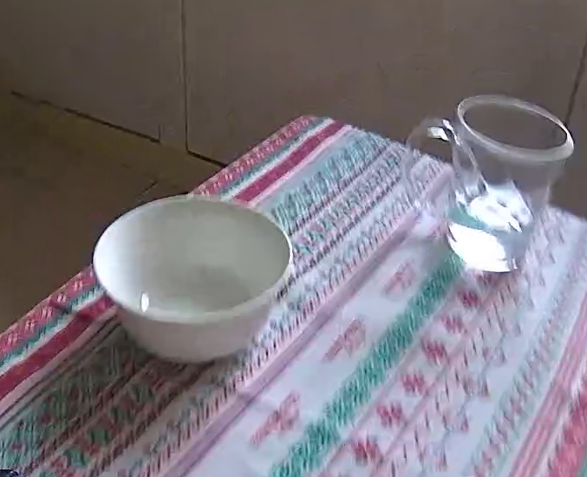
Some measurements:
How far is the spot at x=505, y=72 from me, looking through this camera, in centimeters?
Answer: 94.6 centimeters.
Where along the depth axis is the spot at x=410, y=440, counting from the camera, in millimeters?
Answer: The depth is 322 millimeters.
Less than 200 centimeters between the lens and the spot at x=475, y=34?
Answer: yes
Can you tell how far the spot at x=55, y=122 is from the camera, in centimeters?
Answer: That's 159.1 centimeters.
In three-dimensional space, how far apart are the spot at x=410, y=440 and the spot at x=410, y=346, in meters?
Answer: Somewhere around 0.068 meters.
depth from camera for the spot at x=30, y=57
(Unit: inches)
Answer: It's about 60.1 inches away.
